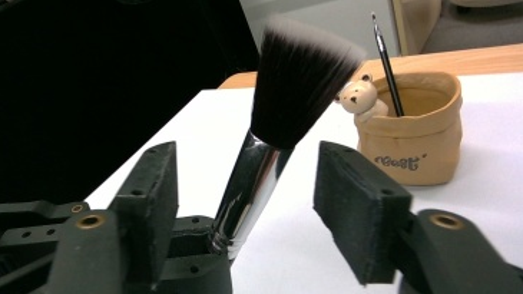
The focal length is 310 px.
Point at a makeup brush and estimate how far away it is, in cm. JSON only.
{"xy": [310, 62], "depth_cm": 7.6}
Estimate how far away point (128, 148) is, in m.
1.43
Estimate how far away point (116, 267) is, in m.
0.06
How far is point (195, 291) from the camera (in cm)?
9.9
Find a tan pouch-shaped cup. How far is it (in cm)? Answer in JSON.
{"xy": [409, 142], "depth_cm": 24.0}
